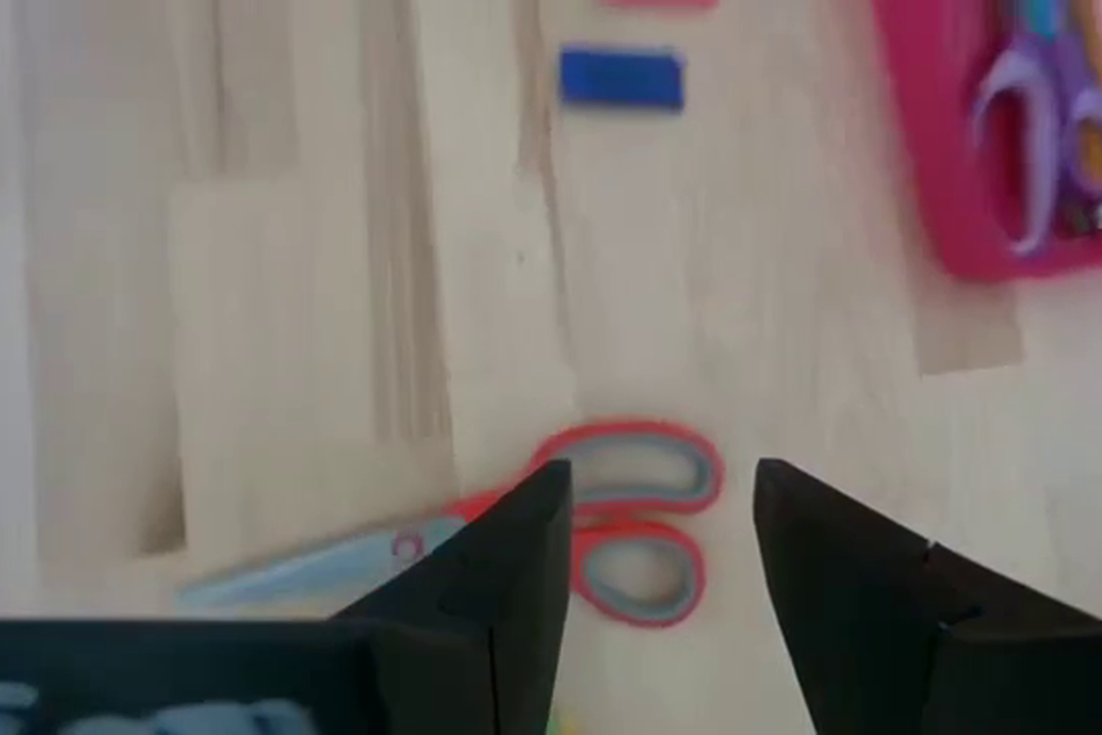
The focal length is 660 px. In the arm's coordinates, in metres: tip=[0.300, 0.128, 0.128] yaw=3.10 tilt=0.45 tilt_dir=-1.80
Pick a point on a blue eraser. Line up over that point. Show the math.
Blue eraser: pixel (611, 78)
Where the gripper would land: (594, 453)
Offset right in the image ≈ 0.005 m
Offset up in the image ≈ 0.144 m
Image right, in the arm's axes = (cos(yaw), sin(yaw)) = (cos(3.10), sin(3.10)) = (-0.999, 0.042)
Image up, in the arm's axes = (-sin(yaw), cos(yaw)) = (-0.042, -0.999)
Move = offset right × image right + offset up × image up = 0.005 × (-0.999, 0.042) + 0.144 × (-0.042, -0.999) = (-0.011, -0.144) m
Target = tip + move = (0.300, 0.128) + (-0.011, -0.144) = (0.289, -0.016) m
Length of the move = √((-0.011)² + (-0.144)²) = 0.144 m
Lined up already (within 0.02 m)? 0.144 ≥ 0.02, so no
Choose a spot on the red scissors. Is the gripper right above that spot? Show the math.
Red scissors: pixel (372, 558)
Where the gripper would land: (594, 453)
Offset right in the image ≈ -0.080 m
Offset up in the image ≈ -0.037 m
Image right, in the arm's axes = (cos(yaw), sin(yaw)) = (cos(3.10), sin(3.10)) = (-0.999, 0.042)
Image up, in the arm's axes = (-sin(yaw), cos(yaw)) = (-0.042, -0.999)
Move = offset right × image right + offset up × image up = -0.080 × (-0.999, 0.042) + (-0.037) × (-0.042, -0.999) = (0.081, 0.034) m
Target = tip + move = (0.300, 0.128) + (0.081, 0.034) = (0.381, 0.162) m
Length of the move = √(0.081² + 0.034²) = 0.088 m
Lined up (within 0.02 m)? 0.088 ≥ 0.02, so no
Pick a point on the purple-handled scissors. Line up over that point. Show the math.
Purple-handled scissors: pixel (1041, 72)
Where the gripper would land: (594, 453)
Offset right in the image ≈ 0.183 m
Offset up in the image ≈ 0.155 m
Image right, in the arm's axes = (cos(yaw), sin(yaw)) = (cos(3.10), sin(3.10)) = (-0.999, 0.042)
Image up, in the arm's axes = (-sin(yaw), cos(yaw)) = (-0.042, -0.999)
Move = offset right × image right + offset up × image up = 0.183 × (-0.999, 0.042) + 0.155 × (-0.042, -0.999) = (-0.189, -0.147) m
Target = tip + move = (0.300, 0.128) + (-0.189, -0.147) = (0.111, -0.019) m
Length of the move = √((-0.189)² + (-0.147)²) = 0.239 m
Lined up already (within 0.02 m)? 0.239 ≥ 0.02, so no
